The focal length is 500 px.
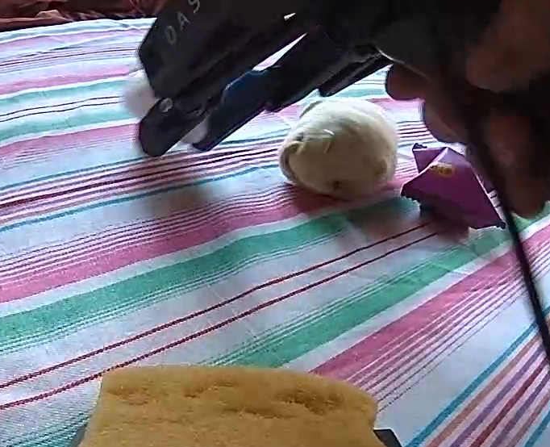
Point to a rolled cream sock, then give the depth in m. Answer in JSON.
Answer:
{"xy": [339, 150], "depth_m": 0.228}

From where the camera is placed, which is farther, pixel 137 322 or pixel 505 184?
pixel 137 322

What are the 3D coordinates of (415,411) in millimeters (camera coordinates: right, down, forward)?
(48, 60, 151)

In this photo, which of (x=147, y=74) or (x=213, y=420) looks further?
(x=147, y=74)

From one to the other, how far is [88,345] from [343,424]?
0.09 m

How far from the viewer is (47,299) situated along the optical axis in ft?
0.49

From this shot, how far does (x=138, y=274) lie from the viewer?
0.17m

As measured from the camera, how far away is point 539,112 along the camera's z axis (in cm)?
11.5

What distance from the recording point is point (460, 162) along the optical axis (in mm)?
252

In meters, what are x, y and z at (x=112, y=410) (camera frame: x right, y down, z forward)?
(-0.031, 0.035, 0.086)

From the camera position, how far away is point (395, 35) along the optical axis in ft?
0.41

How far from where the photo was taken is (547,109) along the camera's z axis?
0.11 meters

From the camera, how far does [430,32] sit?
0.394ft

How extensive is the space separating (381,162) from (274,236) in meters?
0.07

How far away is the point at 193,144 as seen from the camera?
0.827 ft

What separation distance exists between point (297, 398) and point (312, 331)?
0.08m

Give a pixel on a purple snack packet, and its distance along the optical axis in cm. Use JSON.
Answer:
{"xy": [452, 186], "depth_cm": 24.8}

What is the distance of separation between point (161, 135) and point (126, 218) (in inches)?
2.00

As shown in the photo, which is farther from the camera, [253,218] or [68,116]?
[68,116]
